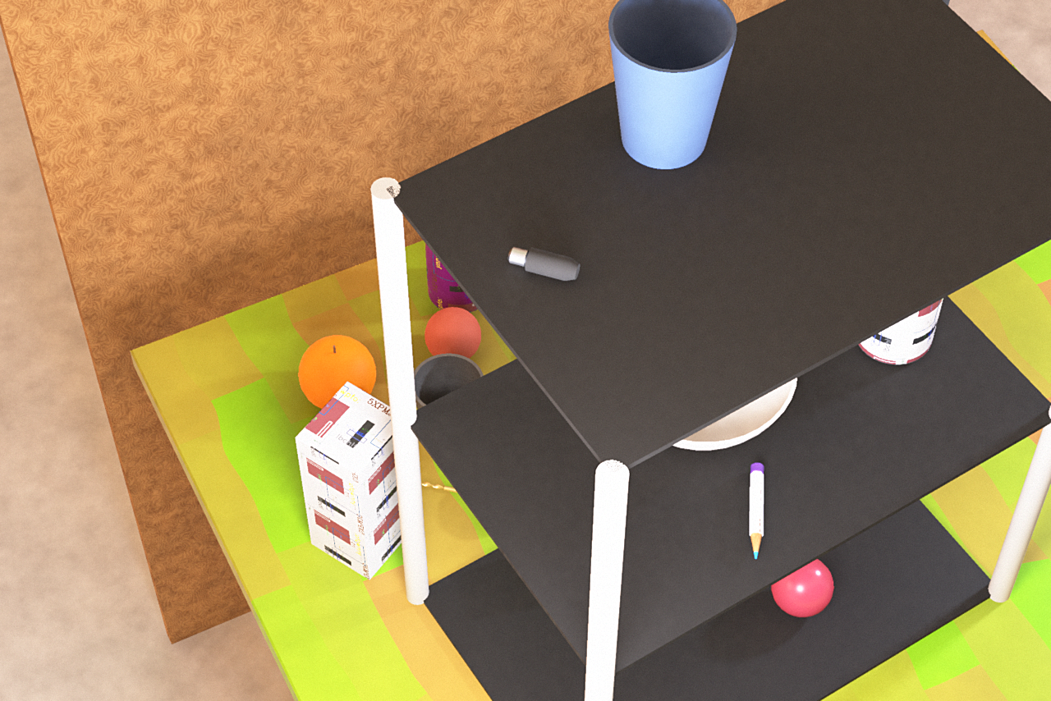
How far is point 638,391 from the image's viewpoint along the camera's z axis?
1417 millimetres

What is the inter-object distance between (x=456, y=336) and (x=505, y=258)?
62.2 cm

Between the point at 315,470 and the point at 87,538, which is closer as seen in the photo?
the point at 315,470

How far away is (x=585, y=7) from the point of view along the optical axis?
2402mm

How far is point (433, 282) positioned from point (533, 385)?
1.341 feet

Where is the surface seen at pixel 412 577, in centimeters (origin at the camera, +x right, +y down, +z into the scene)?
(-10.3, 20.7, 194.0)

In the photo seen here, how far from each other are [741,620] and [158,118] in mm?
804

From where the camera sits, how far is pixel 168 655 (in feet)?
9.83

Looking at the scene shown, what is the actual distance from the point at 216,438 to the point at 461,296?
0.28m

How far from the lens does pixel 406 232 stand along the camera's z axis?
255.6 centimetres

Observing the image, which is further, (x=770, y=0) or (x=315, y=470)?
(x=770, y=0)

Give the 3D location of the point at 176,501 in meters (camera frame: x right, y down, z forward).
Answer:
(-0.452, 0.195, 2.750)

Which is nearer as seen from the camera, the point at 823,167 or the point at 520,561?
the point at 823,167

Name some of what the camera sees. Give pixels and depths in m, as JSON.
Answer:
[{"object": "ball", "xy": [452, 332], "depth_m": 2.103}, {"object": "box", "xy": [351, 480], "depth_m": 1.866}]

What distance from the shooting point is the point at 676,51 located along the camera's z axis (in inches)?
60.26

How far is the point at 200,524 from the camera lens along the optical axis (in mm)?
2816

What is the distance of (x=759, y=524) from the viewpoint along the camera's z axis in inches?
66.09

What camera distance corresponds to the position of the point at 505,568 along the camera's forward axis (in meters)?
2.00
